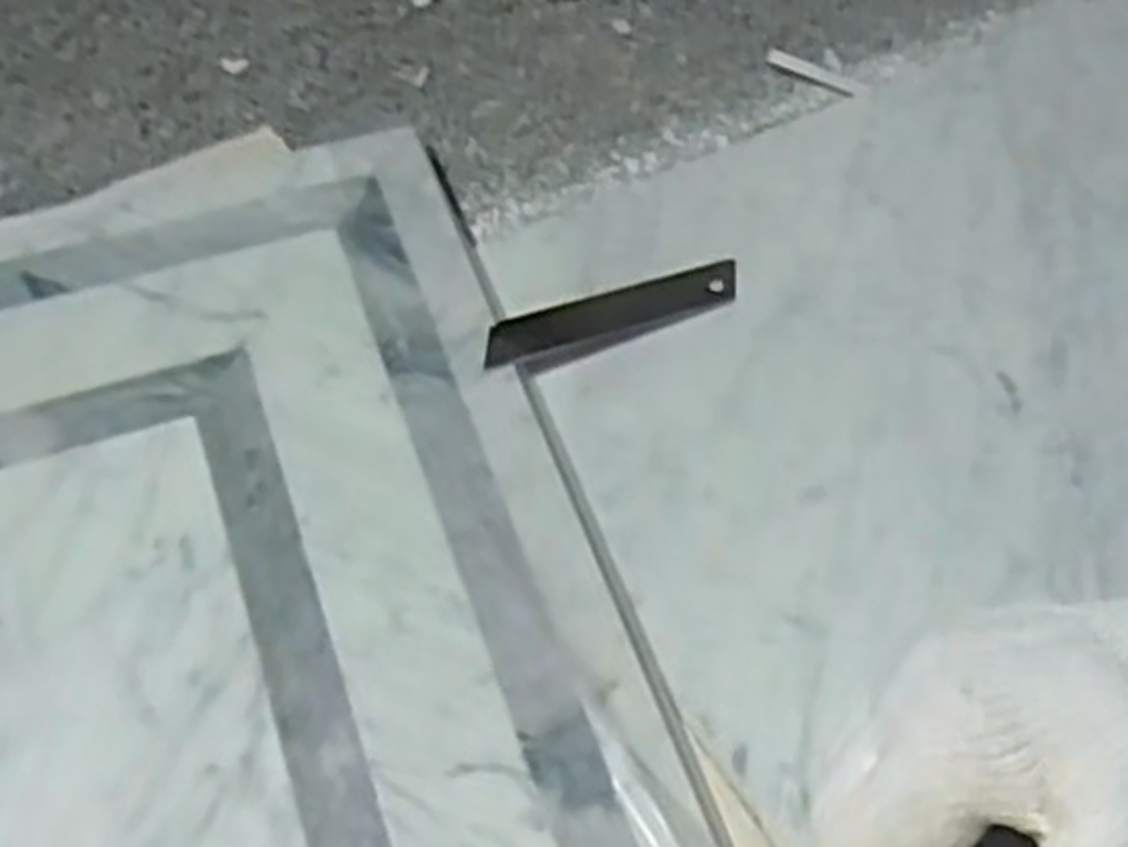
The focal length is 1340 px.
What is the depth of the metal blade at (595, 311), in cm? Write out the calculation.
Edge pixels: (484, 356), (736, 288)
Actual size ≈ 9.1 cm
Size in pixels = √((736 − 484)² + (356 − 288)²) = 261 px
Depth = focal length × actual size ÷ size in pixels = 1340 × 9.1 ÷ 261 = 46.7 cm
